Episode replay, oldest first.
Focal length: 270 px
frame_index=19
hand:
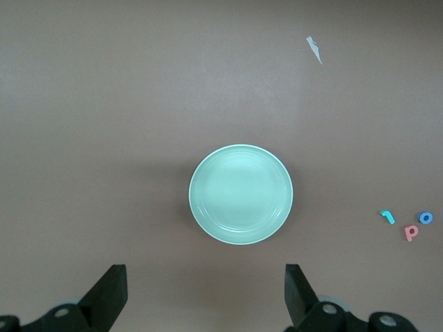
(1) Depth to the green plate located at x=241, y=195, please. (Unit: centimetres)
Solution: roughly 53.0 centimeters
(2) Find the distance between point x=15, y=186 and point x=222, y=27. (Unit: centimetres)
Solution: roughly 51.1 centimeters
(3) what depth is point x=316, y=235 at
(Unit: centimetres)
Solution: roughly 54.8 centimeters
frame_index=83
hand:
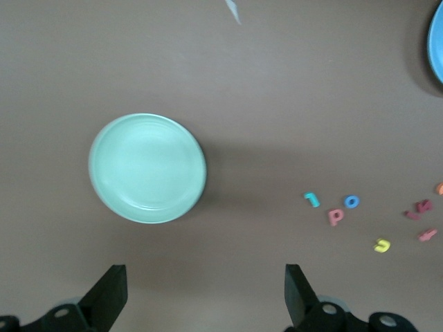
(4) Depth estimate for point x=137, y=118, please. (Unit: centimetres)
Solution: roughly 44.9 centimeters
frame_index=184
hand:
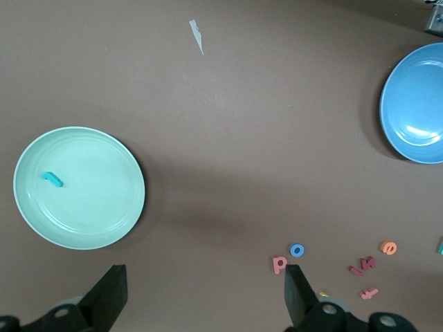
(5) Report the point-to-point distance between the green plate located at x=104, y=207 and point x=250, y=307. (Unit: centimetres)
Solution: roughly 32.1 centimeters
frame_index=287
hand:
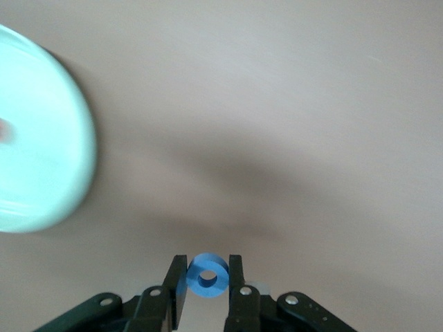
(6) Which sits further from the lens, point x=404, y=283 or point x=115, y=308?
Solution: point x=404, y=283
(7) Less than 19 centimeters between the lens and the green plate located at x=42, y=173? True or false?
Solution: false
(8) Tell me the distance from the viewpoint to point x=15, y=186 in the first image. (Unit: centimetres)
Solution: roughly 53.7 centimeters
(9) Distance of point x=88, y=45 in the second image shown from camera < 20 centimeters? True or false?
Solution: false
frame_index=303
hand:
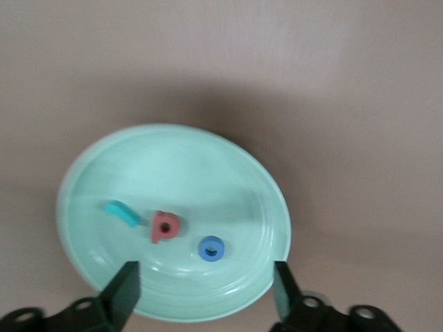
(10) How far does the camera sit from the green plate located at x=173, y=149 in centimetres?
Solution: roughly 22.0 centimeters
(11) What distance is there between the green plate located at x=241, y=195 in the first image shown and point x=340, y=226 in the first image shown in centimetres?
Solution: roughly 21.3 centimeters
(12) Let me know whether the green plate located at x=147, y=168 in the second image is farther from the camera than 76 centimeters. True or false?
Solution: false
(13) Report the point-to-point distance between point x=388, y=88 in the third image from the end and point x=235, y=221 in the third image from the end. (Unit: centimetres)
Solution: roughly 34.3 centimeters
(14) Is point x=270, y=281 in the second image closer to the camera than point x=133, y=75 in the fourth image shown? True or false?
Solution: false
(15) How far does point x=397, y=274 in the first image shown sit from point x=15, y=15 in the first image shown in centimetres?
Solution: roughly 90.0 centimeters
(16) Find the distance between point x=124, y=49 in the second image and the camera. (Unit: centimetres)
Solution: roughly 43.8 centimeters
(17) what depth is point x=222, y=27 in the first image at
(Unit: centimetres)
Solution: roughly 48.2 centimeters
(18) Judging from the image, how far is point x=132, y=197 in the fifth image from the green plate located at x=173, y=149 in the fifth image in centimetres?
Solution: roughly 6.2 centimeters
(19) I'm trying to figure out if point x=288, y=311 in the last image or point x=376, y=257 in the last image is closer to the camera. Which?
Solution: point x=288, y=311 in the last image
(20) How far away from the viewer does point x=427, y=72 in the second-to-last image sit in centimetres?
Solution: roughly 23.1 centimeters
